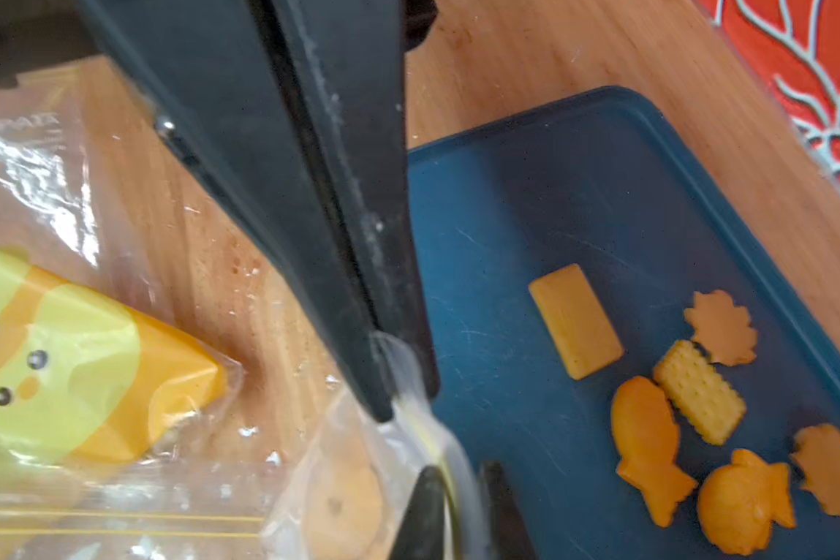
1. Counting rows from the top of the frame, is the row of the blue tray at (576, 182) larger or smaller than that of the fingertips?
The row number is smaller for the blue tray at (576, 182).
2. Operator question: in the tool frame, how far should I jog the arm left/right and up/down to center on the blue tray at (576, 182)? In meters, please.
It's 0.076 meters to the right and 0.048 meters down.
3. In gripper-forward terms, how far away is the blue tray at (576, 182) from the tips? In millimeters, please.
Estimated 250 millimeters.
